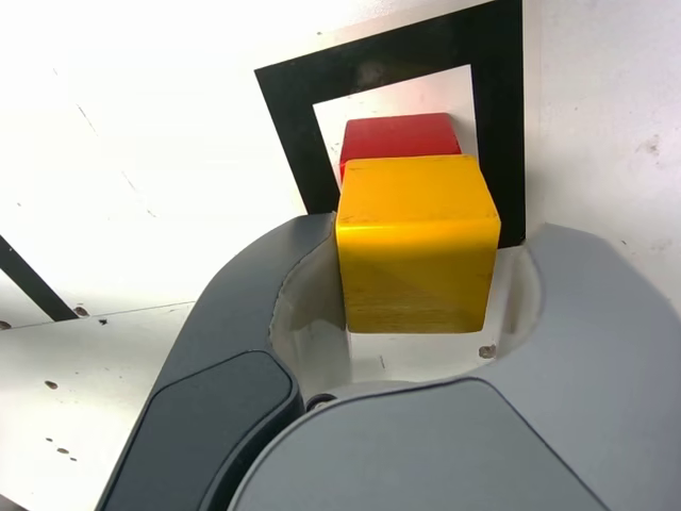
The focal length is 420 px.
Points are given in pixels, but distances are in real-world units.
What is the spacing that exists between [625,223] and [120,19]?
8.87 inches

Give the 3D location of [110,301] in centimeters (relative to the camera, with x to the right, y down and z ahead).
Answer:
(-13.8, 2.8, 25.0)

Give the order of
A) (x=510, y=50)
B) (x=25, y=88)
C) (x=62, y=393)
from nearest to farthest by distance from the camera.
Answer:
1. (x=510, y=50)
2. (x=25, y=88)
3. (x=62, y=393)

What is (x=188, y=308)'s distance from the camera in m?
0.247

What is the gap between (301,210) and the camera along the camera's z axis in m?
0.198

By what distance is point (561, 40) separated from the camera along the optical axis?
0.473 ft

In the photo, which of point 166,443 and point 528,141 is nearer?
point 166,443

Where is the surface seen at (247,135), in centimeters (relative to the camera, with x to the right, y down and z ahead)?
(-3.8, -5.1, 17.6)

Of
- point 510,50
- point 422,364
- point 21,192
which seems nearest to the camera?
point 510,50

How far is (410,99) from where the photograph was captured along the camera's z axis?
0.530ft

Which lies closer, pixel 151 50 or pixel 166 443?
pixel 166 443

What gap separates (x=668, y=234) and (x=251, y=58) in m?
0.197

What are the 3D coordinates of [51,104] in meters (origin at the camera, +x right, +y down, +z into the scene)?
(-0.122, -0.065, 0.175)

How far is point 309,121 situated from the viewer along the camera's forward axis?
0.170 meters

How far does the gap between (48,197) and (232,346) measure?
7.30 inches

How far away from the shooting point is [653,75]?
0.148 meters

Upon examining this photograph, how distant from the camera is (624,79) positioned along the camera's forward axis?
150mm

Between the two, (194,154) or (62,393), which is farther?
(62,393)

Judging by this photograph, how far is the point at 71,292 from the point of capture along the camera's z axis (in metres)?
0.248

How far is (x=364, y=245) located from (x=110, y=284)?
0.647 ft

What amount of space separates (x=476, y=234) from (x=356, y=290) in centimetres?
3.3

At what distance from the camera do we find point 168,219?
20.8cm

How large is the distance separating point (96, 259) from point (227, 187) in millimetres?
96
